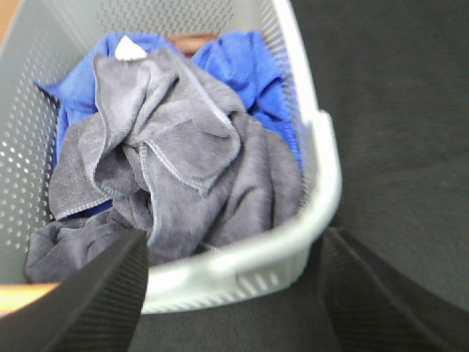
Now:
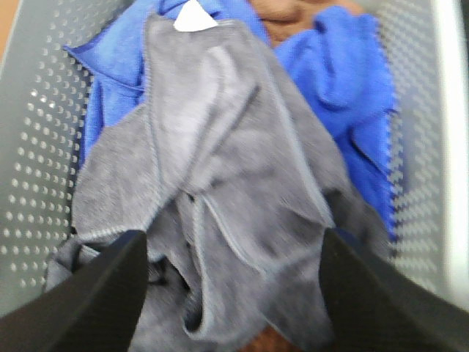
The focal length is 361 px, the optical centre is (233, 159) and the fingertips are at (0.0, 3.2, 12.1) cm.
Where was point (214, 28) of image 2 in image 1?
[144, 54]
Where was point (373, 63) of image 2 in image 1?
[261, 55]
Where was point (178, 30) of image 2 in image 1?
[118, 59]
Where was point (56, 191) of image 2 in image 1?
[33, 195]
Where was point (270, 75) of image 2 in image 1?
[185, 67]
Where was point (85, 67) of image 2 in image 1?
[53, 97]
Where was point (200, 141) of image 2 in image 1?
[138, 111]
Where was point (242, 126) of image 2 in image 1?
[169, 100]
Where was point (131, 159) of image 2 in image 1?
[89, 133]
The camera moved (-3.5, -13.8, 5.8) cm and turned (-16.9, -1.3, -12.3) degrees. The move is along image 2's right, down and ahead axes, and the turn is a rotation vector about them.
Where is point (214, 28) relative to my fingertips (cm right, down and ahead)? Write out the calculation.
In image 1: (144, 54)
Lens distortion: small
Without the rotation = (144, 54) rotated by (16.9, 1.3, 12.3) degrees = (180, -94)
Shift in y = -94 - 28 = -122 px
Pixels from centre = -94 - 159 = -253 px
Depth = (focal length * move down - pixels from centre * move ahead) / shift = (361 * (-13.8) - (-253) * 5.8) / (-122) = (-4981.8 - (-1467.4)) / (-122) = -3514.4 / (-122) = 28.8 cm
Right of the camera = (x - centre x) * depth / focal length = (214 - 233) * 28.8 / 361 = -1.5 cm
Down from the camera = (y - centre y) * depth / focal length = (28 - 159) * 28.8 / 361 = -10.5 cm
Offset = (right, down, depth) - fingertips = (-1.5, -10.5, 28.8) - (0.0, 3.2, 12.1) = (-1.5, -13.7, 16.7) cm
Would closing now pinch that exact spot? no
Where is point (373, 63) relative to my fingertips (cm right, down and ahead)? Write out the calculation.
In image 1: (261, 55)
Lens distortion: small
Without the rotation = (261, 55) rotated by (16.9, 1.3, 12.3) degrees = (311, -64)
Shift in y = -64 - 63 = -127 px
Pixels from centre = -64 - 159 = -223 px
Depth = (focal length * move down - pixels from centre * move ahead) / shift = (361 * (-13.8) - (-223) * 5.8) / (-127) = (-4981.8 - (-1293.4)) / (-127) = -3688.4 / (-127) = 29.0 cm
Right of the camera = (x - centre x) * depth / focal length = (373 - 233) * 29.0 / 361 = 11.2 cm
Down from the camera = (y - centre y) * depth / focal length = (63 - 159) * 29.0 / 361 = -7.7 cm
Offset = (right, down, depth) - fingertips = (11.2, -7.7, 29.0) - (0.0, 3.2, 12.1) = (11.2, -10.9, 16.9) cm
Would closing now pinch that exact spot? no
